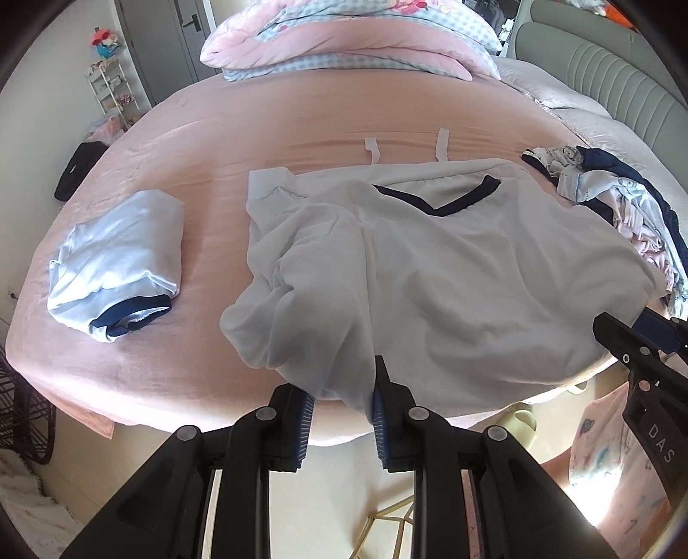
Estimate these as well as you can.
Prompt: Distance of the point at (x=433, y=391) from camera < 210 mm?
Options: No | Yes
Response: Yes

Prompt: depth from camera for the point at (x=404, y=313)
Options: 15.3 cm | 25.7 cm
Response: 15.3 cm

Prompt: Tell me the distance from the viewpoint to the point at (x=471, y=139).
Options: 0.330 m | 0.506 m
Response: 0.330 m

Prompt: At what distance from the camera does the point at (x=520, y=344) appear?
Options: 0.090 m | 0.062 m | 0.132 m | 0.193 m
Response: 0.132 m

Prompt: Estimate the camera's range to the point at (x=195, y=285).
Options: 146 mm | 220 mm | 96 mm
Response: 220 mm

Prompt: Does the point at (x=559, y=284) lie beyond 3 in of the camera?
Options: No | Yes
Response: Yes

